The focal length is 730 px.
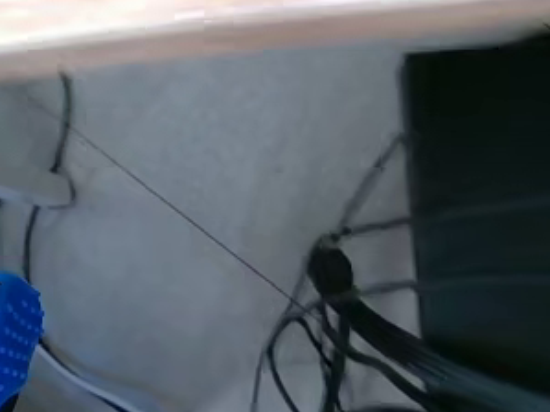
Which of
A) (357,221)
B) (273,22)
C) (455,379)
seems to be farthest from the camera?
(357,221)

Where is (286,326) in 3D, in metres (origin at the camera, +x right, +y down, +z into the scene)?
(0.013, 0.142, 0.839)

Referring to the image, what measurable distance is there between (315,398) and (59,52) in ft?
2.483

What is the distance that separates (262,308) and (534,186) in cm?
54.3

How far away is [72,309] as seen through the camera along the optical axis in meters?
0.870

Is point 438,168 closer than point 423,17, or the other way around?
point 423,17

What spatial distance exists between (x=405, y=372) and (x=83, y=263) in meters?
0.586

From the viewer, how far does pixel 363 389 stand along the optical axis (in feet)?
2.715

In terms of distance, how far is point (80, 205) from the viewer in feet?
2.875

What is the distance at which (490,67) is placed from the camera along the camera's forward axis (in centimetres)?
34.8

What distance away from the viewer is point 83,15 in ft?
0.397

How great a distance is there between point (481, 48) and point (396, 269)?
1.727 ft

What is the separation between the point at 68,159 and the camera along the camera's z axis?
0.881 meters

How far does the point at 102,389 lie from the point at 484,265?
2.069 ft

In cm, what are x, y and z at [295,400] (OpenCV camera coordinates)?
(2.4, 22.8, 83.4)

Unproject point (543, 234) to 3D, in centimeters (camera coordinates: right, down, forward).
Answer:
(12.7, 1.4, 34.2)

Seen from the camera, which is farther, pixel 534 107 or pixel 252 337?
pixel 252 337

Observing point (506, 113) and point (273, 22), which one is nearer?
point (273, 22)

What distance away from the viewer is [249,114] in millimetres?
867

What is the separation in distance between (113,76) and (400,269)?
413 millimetres

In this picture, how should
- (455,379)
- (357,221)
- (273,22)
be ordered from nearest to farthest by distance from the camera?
1. (273,22)
2. (455,379)
3. (357,221)

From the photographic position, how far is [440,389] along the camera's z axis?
336 mm

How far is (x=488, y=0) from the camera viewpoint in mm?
120
